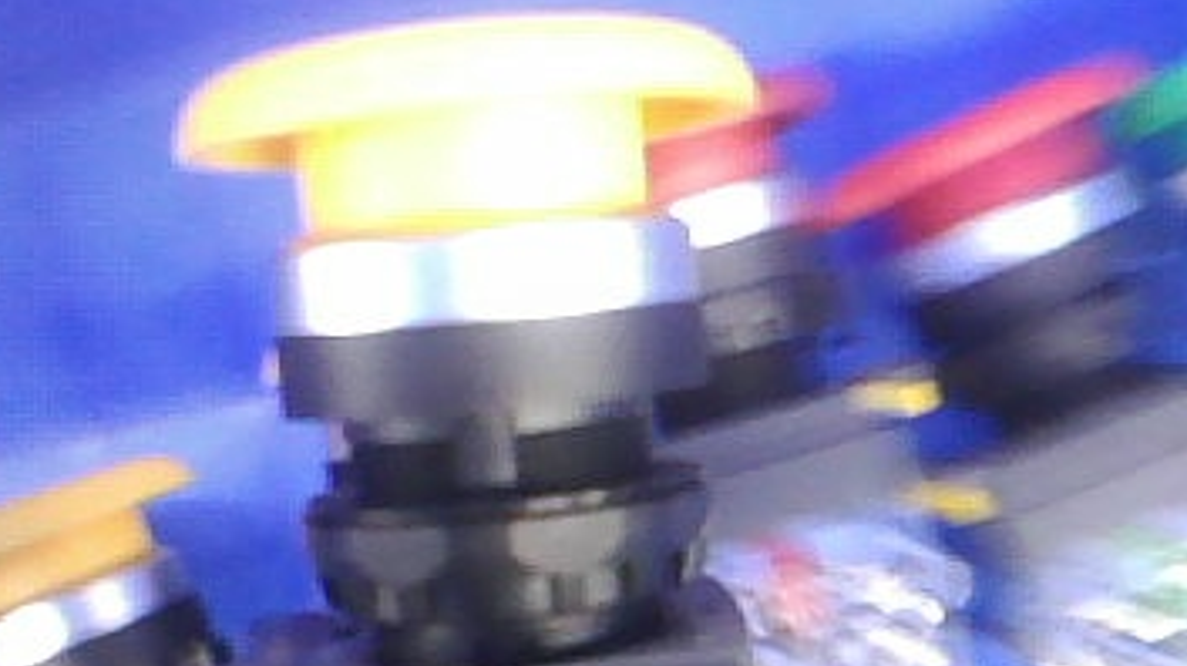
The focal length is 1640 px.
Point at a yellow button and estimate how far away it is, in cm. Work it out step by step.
Position in the image: (465, 122)
Endpoints: (180, 156), (758, 91)
Size in pixels = sqrt((758 - 180)^2 + (156 - 91)^2) = 582 px
Real size: about 3.8 cm
Distance from the camera = focal length * real size / size in pixels = 1640 * 3.8 / 582 = 10.7 cm
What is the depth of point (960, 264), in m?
0.206
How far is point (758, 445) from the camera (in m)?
0.207
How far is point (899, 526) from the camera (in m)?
0.210
